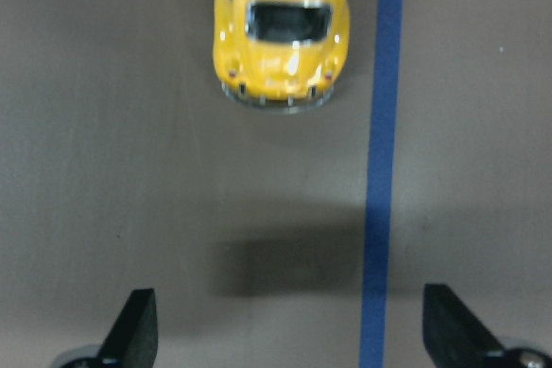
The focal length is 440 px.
Move the jaws to point at the yellow car: how far each way? Report lengths in cm. Answer in a sentence. In the wrist camera view, aligning the jaws with the yellow car takes a move of 0.3 centimetres left and 9.9 centimetres up.
